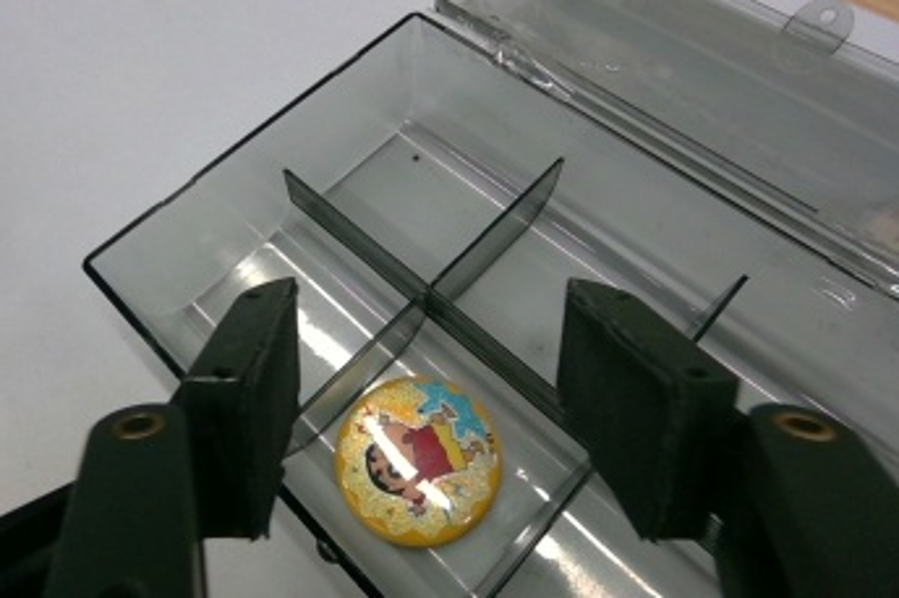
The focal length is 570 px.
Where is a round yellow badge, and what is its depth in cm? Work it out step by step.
Position in the image: (416, 453)
Edge pixels: (418, 377), (418, 544)
Size in pixels = 544 - 377 = 167 px
True size ≈ 4.2 cm
Depth = focal length · true size / size in pixels = 570 · 4.2 / 167 = 14.3 cm
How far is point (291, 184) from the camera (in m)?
0.176
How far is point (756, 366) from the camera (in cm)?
15.9
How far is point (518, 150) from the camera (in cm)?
18.2
